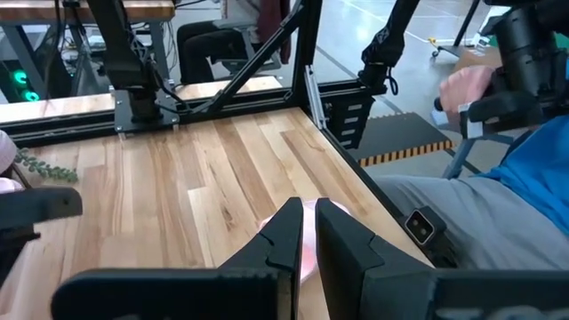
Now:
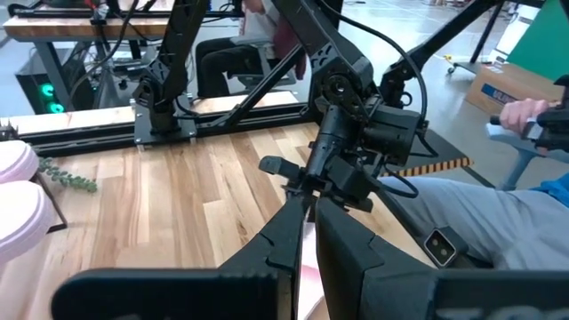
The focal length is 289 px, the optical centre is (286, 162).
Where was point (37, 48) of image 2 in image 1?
[6, 32]
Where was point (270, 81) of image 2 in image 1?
[254, 64]
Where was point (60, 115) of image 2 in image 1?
[35, 103]
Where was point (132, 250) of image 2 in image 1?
[117, 238]
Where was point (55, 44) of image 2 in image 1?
[25, 27]
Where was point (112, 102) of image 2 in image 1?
[91, 90]
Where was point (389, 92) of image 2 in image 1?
[372, 76]
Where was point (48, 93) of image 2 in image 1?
[21, 81]
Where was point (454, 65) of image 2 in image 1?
[438, 48]
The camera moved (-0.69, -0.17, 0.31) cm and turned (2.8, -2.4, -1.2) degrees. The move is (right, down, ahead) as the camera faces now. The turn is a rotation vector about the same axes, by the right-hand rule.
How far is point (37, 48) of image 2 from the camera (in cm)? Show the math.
Match in image 1: (6, 32)
Lens distortion: small
Corrected for the turn = (6, 32) rotated by (-2.8, 2.4, 1.2) degrees = (36, 48)
Disparity in x = 36 − 37 = -1 px, too small to triangulate
Depth by eye ≈ 137.7 cm
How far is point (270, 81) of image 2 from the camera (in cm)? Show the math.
Match in image 1: (254, 64)
Lens distortion: small
Corrected for the turn = (254, 64) rotated by (-2.8, 2.4, 1.2) degrees = (268, 79)
Disparity in x = 268 − 270 = -2 px, too small to triangulate
Depth by eye ≈ 64.8 cm
